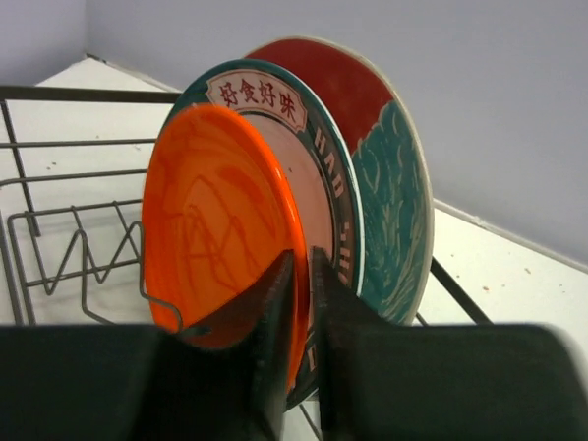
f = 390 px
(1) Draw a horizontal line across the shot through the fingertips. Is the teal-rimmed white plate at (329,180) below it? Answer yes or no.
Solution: no
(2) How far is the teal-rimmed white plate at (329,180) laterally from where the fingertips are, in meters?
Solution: right: 0.011 m
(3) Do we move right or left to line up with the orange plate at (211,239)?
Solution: left
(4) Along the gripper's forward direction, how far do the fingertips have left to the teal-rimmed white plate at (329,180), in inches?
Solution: 1.7 in
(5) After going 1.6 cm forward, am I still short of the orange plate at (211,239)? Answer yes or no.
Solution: yes
